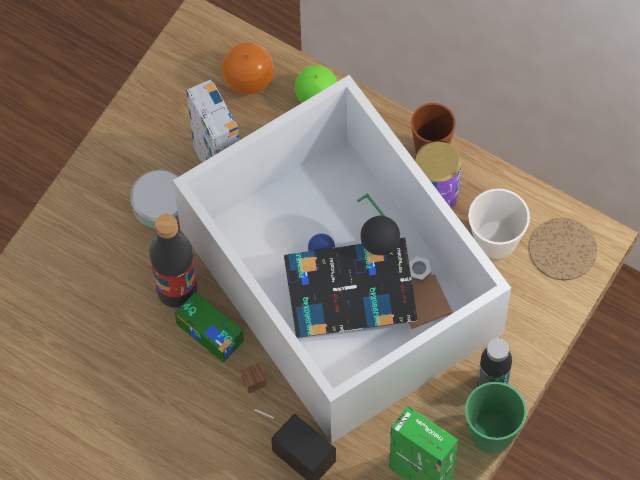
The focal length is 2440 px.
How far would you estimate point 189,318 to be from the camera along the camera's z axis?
3493 millimetres

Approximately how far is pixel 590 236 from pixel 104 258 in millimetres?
714

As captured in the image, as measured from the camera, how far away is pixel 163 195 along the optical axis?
358.3 cm

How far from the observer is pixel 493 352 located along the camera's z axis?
3.368 metres

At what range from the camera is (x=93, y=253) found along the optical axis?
3.585 meters

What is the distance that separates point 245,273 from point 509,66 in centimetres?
90.9

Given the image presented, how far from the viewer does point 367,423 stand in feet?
11.395

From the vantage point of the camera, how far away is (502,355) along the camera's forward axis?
3.366 meters

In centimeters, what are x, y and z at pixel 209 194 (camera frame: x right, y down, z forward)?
(-15.9, -6.6, 352.2)

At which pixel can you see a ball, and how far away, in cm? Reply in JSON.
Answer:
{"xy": [380, 235], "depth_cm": 343.8}

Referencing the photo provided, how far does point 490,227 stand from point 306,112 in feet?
1.086

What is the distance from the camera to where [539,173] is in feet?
14.421

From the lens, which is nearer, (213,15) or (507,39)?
(213,15)

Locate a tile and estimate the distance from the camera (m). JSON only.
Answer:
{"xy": [429, 302], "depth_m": 3.537}

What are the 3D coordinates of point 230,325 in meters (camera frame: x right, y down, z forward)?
(-0.128, 0.122, 3.488)

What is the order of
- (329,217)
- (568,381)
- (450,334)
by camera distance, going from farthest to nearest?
(568,381)
(329,217)
(450,334)

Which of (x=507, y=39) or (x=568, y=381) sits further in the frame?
(x=568, y=381)

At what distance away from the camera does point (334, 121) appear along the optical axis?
3.576 m

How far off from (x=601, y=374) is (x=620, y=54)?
0.773 metres
